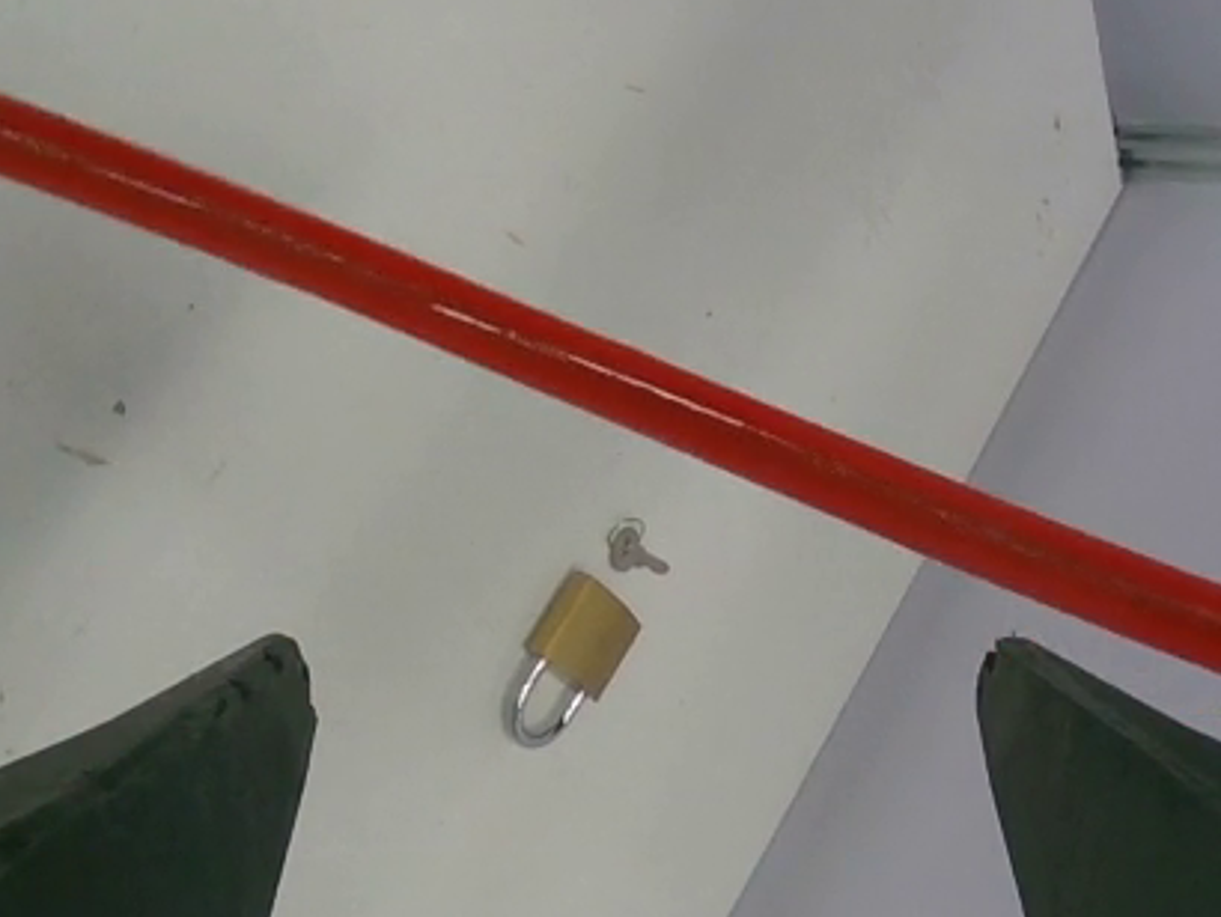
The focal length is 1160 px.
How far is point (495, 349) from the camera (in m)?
0.157
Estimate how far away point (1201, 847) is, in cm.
9.0
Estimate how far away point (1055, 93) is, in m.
0.731
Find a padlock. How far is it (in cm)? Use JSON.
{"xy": [585, 629], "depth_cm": 47.9}
